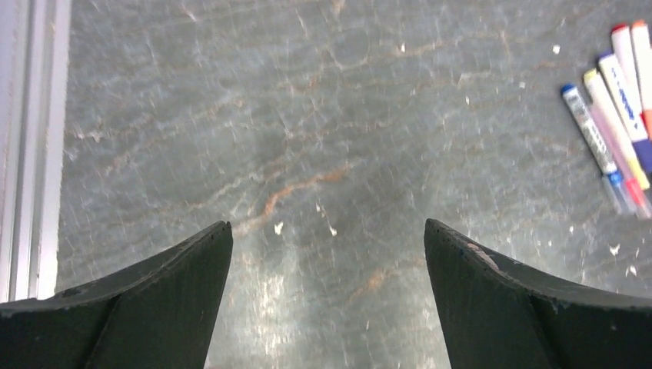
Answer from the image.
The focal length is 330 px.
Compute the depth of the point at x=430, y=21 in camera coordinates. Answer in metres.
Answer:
Looks like 0.32 metres.
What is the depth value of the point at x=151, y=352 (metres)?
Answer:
Estimated at 0.08 metres.
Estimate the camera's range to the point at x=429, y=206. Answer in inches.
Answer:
I'd estimate 12 inches.
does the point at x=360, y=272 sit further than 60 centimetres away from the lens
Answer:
No.
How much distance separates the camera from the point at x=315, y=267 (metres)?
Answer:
Approximately 0.29 metres.
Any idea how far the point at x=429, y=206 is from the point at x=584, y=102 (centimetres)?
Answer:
It's about 19 centimetres.
